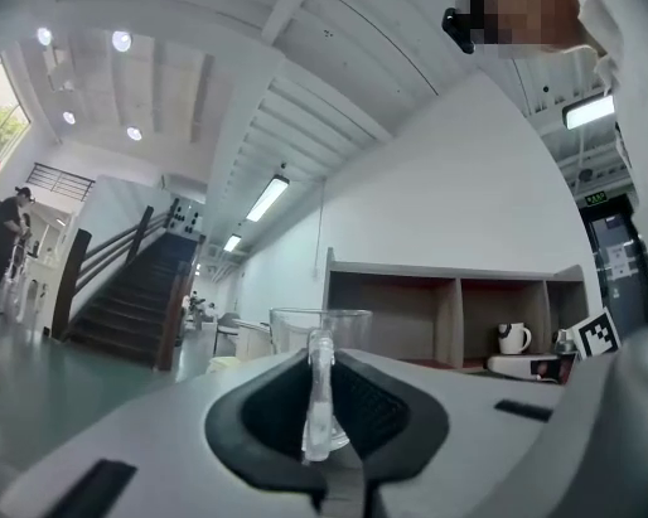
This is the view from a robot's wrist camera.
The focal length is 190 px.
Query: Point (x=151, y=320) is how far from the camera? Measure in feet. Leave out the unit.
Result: 6.9
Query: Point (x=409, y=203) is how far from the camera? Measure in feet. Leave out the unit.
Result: 4.1
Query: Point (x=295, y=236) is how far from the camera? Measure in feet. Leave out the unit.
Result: 8.8
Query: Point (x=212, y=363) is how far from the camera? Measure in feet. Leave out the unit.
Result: 4.3
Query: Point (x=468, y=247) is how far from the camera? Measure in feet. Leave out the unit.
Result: 2.8
